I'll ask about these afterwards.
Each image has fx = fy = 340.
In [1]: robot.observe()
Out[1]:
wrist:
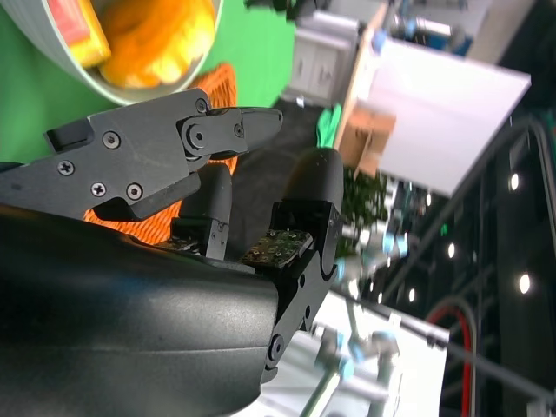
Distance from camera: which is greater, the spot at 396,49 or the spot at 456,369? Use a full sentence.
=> Between the spot at 396,49 and the spot at 456,369, the more distant from the lens is the spot at 456,369.
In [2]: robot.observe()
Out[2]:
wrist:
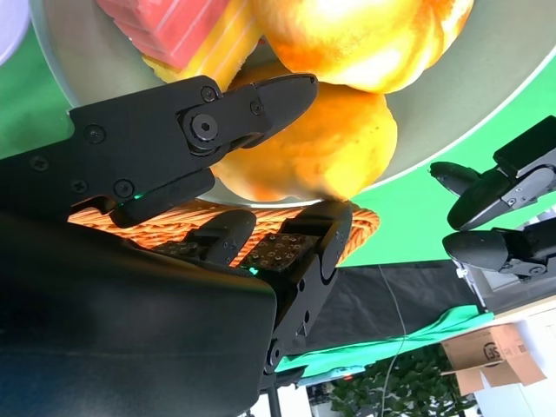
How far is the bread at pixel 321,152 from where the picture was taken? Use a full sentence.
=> From the look of it, the bread at pixel 321,152 is 0.15 m from the camera.
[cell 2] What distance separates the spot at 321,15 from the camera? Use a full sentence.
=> The image puts the spot at 321,15 at a depth of 0.12 m.
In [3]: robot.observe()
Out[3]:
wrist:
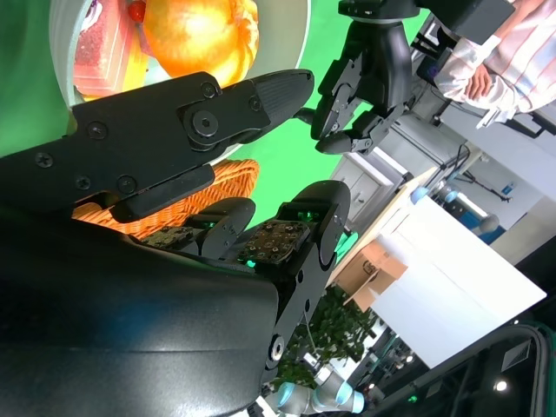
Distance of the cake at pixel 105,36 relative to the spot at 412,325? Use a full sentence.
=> The Euclidean distance from the spot at 412,325 to the cake at pixel 105,36 measures 2.99 m.
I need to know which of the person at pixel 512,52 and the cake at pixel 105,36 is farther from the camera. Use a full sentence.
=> Measured from the camera, the farther of the person at pixel 512,52 and the cake at pixel 105,36 is the person.
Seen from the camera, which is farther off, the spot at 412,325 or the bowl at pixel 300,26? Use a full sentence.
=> Comparing the bowl at pixel 300,26 and the spot at 412,325, the more distant object is the spot at 412,325.
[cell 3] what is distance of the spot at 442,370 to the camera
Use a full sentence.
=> The estimated depth of the spot at 442,370 from the camera is 5.19 m.
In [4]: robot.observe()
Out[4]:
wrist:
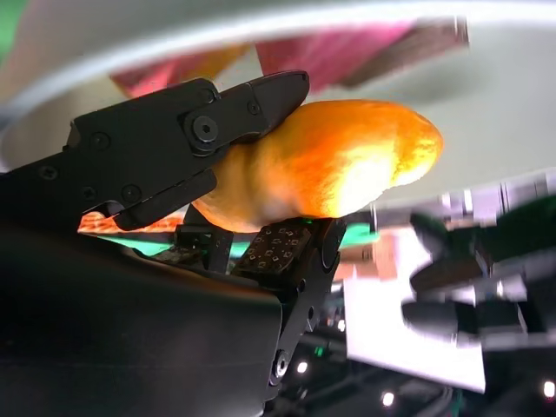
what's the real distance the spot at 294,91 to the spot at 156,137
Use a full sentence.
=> Going straight from the spot at 294,91 to the spot at 156,137 covers 0.05 m.
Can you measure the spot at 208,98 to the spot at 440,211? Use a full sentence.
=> The 3D distance between the spot at 208,98 and the spot at 440,211 comes to 2.16 m.
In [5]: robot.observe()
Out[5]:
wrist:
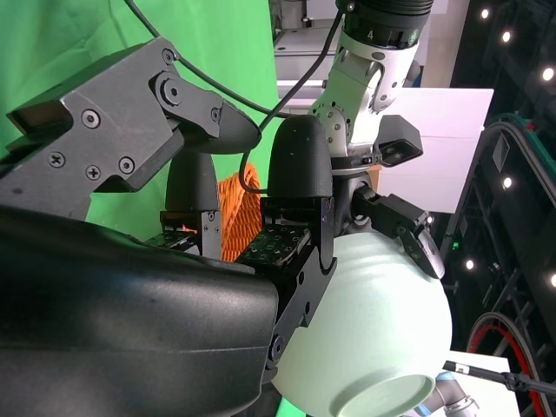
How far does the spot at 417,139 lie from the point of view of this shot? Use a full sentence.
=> The image puts the spot at 417,139 at a depth of 0.38 m.
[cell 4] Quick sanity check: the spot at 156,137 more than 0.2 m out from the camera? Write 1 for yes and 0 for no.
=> 0
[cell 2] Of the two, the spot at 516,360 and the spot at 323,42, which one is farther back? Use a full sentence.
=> When the spot at 516,360 and the spot at 323,42 are compared by camera distance, the farther is the spot at 516,360.
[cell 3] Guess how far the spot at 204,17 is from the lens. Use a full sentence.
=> The distance from the camera to the spot at 204,17 is 0.22 m.
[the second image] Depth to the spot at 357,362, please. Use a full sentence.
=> The range from the camera to the spot at 357,362 is 1.40 m.
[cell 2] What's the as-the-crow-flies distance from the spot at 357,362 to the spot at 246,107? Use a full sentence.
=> As the crow flies, the spot at 357,362 to the spot at 246,107 is 1.51 m.
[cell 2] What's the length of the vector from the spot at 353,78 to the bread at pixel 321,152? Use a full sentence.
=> The 3D distance between the spot at 353,78 and the bread at pixel 321,152 comes to 0.03 m.
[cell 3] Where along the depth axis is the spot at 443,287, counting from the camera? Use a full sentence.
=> In camera coordinates, the spot at 443,287 has a depth of 2.47 m.
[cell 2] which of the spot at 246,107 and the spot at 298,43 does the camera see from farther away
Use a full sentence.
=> Between the spot at 246,107 and the spot at 298,43, the object deeper in the scene is the spot at 298,43.
